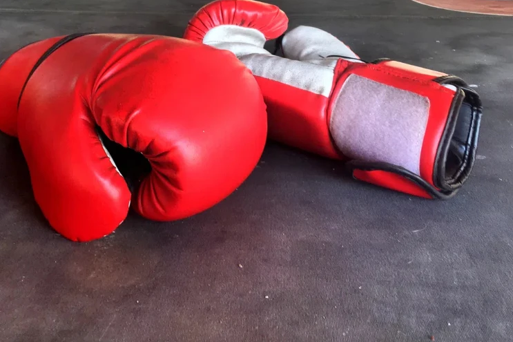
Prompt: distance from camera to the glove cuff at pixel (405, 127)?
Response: 0.640 metres

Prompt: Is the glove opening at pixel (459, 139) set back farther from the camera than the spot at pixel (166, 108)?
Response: Yes

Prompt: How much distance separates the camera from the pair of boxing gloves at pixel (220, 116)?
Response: 0.597 metres

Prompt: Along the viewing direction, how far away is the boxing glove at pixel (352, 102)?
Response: 0.666 metres

